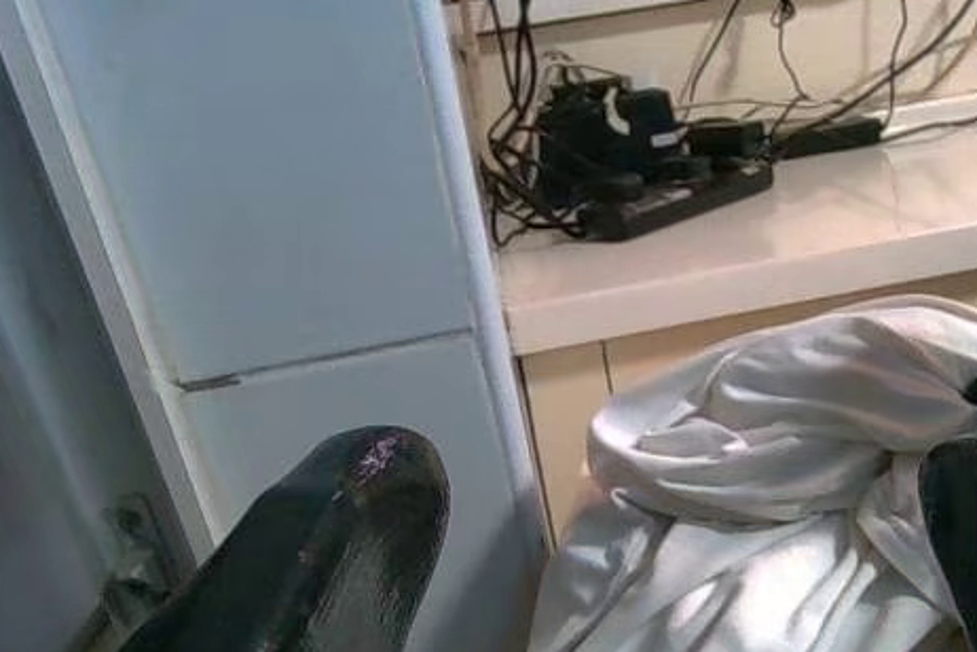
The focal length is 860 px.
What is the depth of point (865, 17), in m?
0.997
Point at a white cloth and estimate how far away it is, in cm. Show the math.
Pixel: (745, 570)
Endpoints: (578, 514), (930, 629)
Apparent size = √((930 - 578)² + (629 - 514)²) = 370 px
Physical size ≈ 13.8 cm
Distance = focal length · physical size / apparent size = 860 · 13.8 / 370 = 32.1 cm
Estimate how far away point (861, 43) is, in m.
1.007
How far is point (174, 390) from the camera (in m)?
0.338
